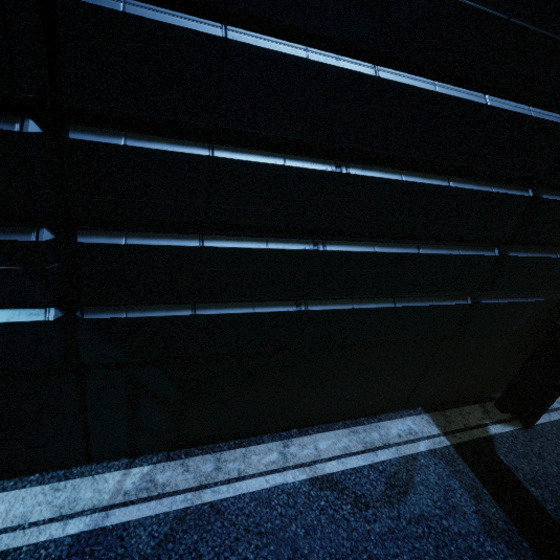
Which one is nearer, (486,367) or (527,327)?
(527,327)

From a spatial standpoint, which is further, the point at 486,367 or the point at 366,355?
the point at 486,367

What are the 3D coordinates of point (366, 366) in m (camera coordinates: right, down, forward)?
(1.54, 1.53, 6.16)

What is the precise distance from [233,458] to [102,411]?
2346 millimetres

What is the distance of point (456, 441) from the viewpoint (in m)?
7.15

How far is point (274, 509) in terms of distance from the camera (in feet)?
17.4

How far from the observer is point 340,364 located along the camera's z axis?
5867 mm

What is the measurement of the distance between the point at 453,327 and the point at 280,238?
3864 mm

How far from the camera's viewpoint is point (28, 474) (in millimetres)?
4920

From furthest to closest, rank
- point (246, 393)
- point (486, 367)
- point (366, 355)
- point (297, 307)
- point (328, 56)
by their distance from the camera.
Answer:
point (486, 367)
point (366, 355)
point (246, 393)
point (297, 307)
point (328, 56)

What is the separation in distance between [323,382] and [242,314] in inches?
99.8

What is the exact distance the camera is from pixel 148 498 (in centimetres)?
503

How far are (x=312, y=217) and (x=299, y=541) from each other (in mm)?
4609

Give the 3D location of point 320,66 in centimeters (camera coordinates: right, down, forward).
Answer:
(37, -193, 292)

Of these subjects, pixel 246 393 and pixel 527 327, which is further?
pixel 527 327

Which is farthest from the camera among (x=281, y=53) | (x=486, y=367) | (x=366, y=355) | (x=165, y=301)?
(x=486, y=367)

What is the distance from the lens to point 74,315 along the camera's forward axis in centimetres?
395

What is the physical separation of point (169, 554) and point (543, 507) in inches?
251

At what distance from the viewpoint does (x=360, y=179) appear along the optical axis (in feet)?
12.2

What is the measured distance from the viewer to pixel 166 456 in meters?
5.58

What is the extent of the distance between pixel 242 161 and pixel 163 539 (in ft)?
16.4

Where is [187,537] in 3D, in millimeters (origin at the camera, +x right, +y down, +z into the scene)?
(-1265, 3500, 4761)

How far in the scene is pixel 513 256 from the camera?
17.8 ft
